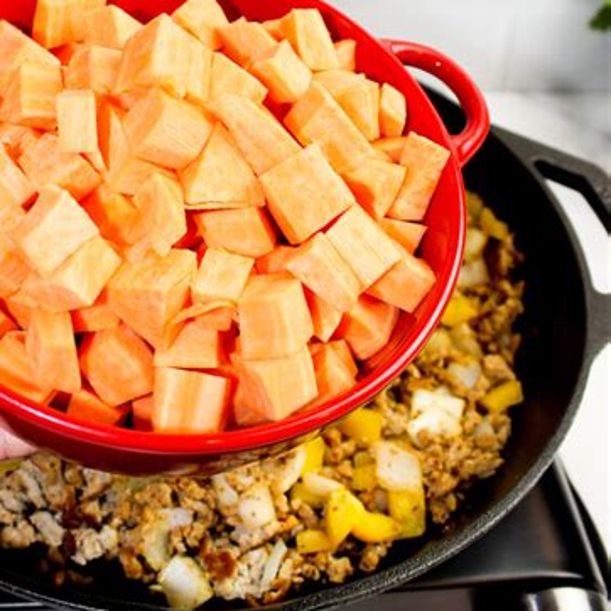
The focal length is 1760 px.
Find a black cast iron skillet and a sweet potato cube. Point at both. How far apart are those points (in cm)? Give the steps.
Black cast iron skillet: at (492, 500), depth ≈ 57.8 cm
Sweet potato cube: at (304, 193), depth ≈ 52.0 cm
Gap across the image ≈ 12.1 cm
Depth gap = 57.8 - 52.0 = 5.8 cm
Straight-line distance = sqrt(gap across the image^2 + depth gap^2) = sqrt(12.1^2 + 5.8^2) = 13.4 cm
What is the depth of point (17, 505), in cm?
59.1
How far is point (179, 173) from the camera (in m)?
0.528
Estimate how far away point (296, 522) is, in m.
0.587
